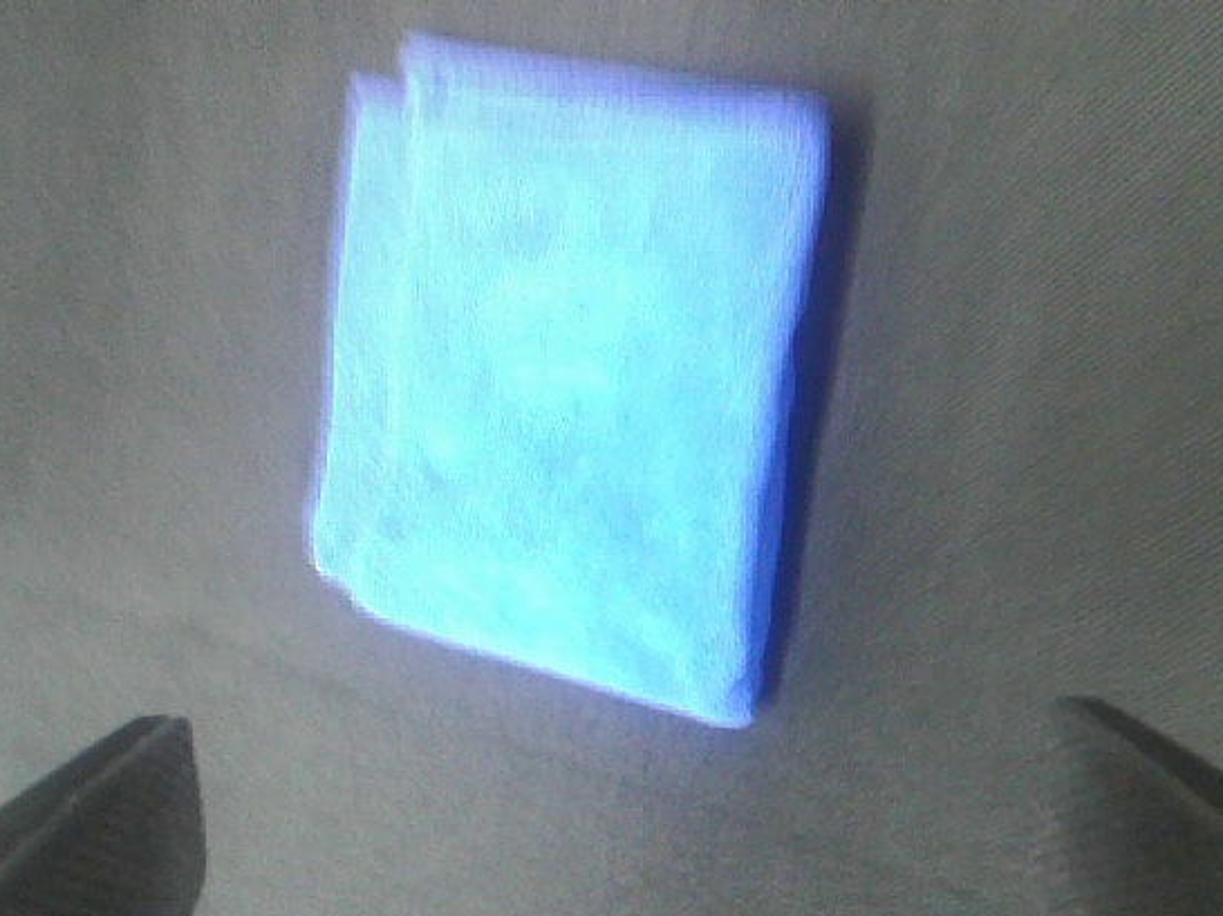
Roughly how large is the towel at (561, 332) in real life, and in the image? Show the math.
True span ≈ 17.9 cm
Edges: (520, 661), (595, 66)
Span in the image = √((595 - 520)² + (661 - 66)²) = 600 px
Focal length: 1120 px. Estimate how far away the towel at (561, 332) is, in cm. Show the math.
Distance = focal length × true span / span in the image = 1120 × 17.9 / 600 = 33.4 cm
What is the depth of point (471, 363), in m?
0.344
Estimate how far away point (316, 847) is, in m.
0.402
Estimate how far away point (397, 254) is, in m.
0.358
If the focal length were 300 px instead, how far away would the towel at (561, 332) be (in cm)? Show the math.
Distance = focal length × true span / span in the image = 300 × 17.9 / 600 = 8.9 cm
